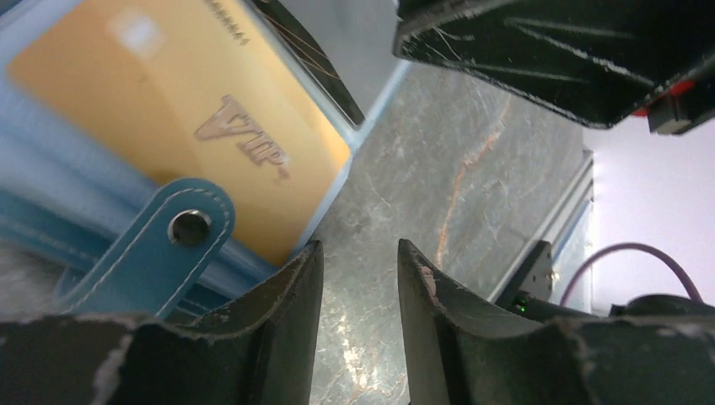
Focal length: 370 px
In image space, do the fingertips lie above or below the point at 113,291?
above

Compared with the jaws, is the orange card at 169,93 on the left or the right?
left

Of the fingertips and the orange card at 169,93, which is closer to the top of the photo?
the orange card at 169,93

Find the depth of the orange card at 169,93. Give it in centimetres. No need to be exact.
approx. 9 centimetres

